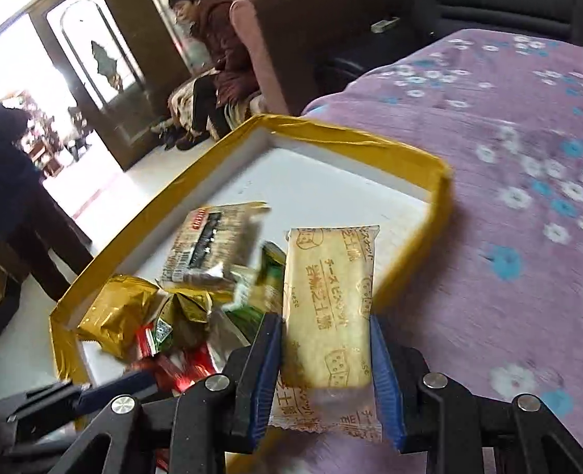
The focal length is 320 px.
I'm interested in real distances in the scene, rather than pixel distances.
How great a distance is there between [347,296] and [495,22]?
57.57 inches

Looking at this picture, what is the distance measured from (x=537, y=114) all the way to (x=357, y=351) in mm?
338

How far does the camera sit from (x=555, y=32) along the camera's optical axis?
2.368 ft

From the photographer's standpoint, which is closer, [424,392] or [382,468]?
[424,392]

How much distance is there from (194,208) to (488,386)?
30.1cm

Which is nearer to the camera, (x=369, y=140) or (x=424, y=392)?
(x=424, y=392)

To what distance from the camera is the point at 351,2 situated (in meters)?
1.18

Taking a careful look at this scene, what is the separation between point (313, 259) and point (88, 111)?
10.245 feet

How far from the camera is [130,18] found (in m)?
2.17

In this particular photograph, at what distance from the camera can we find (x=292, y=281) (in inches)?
5.12

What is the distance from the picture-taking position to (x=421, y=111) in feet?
0.93

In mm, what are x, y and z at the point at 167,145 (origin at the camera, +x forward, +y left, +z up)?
(2677, 1134, 816)

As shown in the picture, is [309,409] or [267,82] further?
[267,82]

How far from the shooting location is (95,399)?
149mm

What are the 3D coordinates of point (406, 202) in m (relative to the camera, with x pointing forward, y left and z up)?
(0.243, -0.091, 0.028)

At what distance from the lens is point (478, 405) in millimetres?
65

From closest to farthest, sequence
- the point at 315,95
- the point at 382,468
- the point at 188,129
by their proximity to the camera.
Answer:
the point at 382,468 < the point at 315,95 < the point at 188,129

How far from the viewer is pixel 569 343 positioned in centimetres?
13.0

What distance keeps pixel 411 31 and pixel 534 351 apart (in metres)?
1.55

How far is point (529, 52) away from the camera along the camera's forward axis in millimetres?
358

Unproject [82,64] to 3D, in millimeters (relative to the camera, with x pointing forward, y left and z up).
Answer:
(2112, 1912, 1516)

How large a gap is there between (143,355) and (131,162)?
3.13m

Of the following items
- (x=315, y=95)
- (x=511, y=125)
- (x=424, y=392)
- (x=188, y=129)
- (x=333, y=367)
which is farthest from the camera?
(x=188, y=129)
